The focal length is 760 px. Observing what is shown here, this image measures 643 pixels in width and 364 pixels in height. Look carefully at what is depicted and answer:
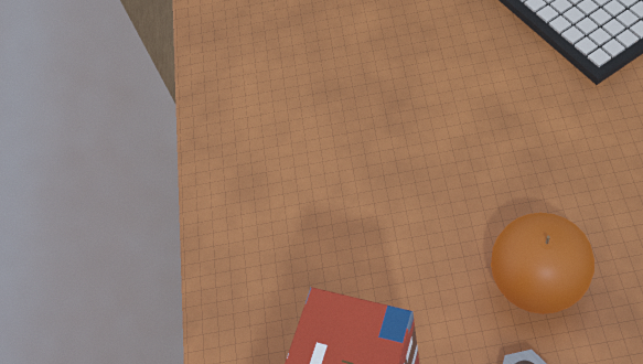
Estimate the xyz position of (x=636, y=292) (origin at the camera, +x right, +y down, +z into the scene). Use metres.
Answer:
(0.271, 0.095, 0.636)

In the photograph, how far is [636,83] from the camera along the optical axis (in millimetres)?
743

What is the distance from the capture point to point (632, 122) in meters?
0.721

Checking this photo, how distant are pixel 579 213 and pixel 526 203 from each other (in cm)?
4.8

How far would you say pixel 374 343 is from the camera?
0.421m

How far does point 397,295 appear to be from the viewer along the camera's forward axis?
669 mm

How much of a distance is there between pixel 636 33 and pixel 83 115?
0.729 metres

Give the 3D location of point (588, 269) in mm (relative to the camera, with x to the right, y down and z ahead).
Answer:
(213, 70, 592)

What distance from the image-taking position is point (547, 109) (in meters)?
0.743

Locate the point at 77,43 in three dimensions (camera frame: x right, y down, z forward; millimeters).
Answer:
(-348, -198, 1107)

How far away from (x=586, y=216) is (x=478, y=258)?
0.107 meters

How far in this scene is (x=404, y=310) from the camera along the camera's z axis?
1.403 feet

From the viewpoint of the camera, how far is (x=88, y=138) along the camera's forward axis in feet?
3.543

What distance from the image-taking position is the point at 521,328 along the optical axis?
0.637 m

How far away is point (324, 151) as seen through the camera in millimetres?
757
